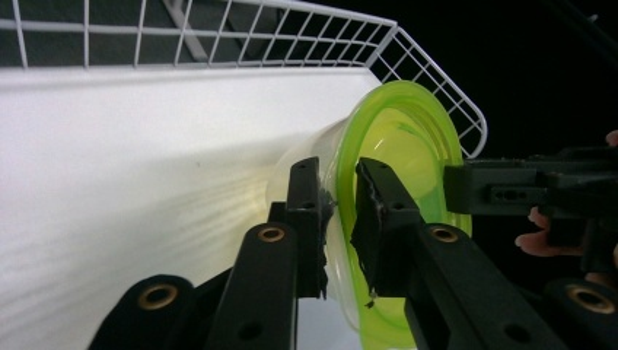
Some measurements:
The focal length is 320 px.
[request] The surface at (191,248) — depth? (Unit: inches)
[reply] The camera is 5.8 inches from the surface at (191,248).
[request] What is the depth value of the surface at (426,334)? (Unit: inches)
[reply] Somewhere near 2.5 inches.
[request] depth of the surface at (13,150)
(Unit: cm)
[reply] I'd estimate 13.3 centimetres.
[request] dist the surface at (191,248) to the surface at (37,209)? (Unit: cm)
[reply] Looks like 6.1 centimetres.
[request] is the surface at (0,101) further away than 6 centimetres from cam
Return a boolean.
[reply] true
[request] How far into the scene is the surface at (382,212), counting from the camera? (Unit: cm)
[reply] Close to 7.5 centimetres.
